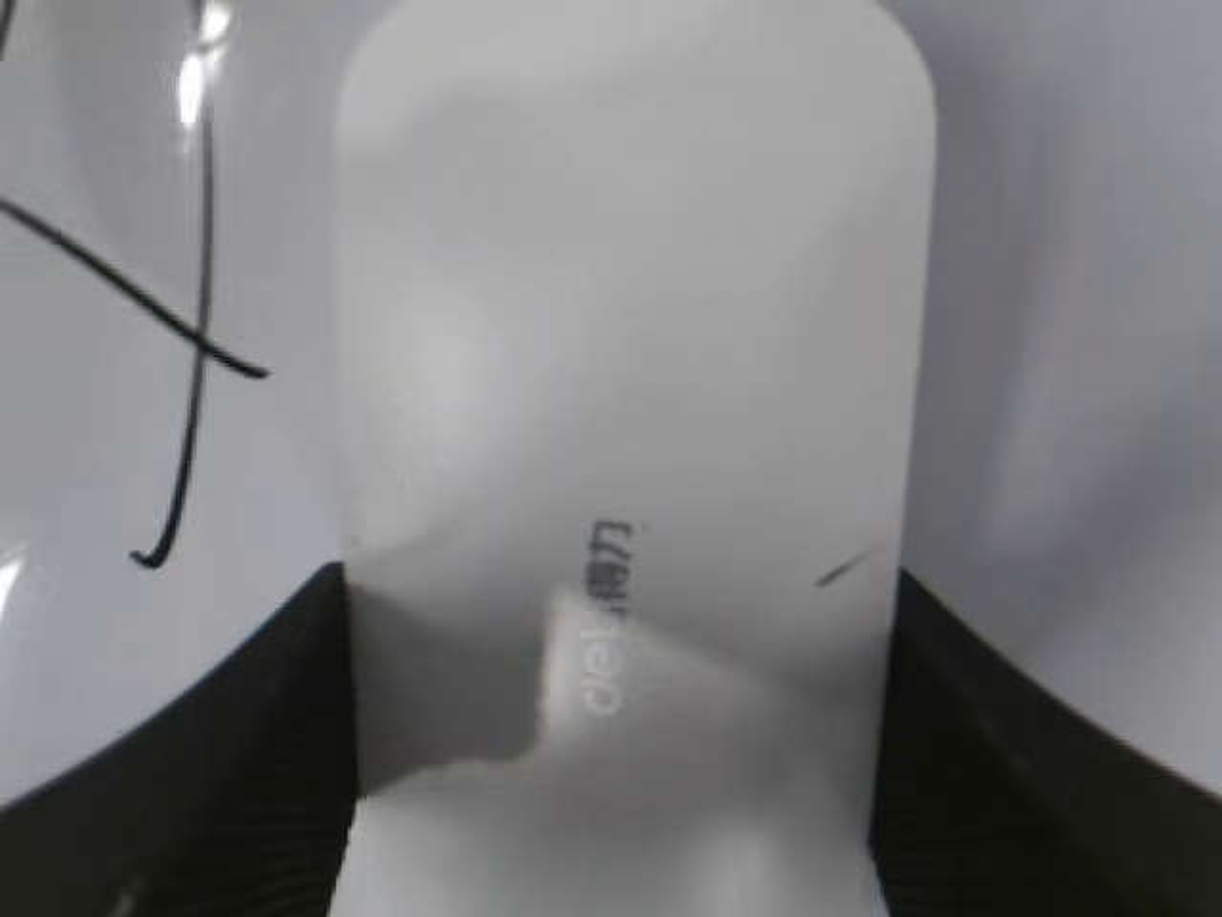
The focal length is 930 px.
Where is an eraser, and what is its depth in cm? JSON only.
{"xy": [619, 459], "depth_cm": 9.4}
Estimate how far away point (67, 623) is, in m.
0.148
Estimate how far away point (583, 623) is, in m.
0.098
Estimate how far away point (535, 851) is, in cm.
10.6
